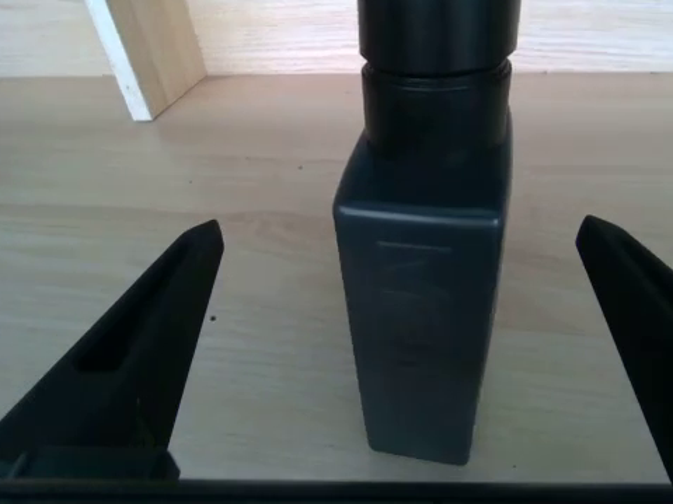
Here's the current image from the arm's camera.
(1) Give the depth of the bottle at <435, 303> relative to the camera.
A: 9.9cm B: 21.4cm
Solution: A
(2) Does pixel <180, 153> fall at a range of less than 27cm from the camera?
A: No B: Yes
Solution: A
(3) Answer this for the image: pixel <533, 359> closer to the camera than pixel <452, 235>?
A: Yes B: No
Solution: B
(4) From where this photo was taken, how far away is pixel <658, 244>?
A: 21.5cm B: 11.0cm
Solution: A
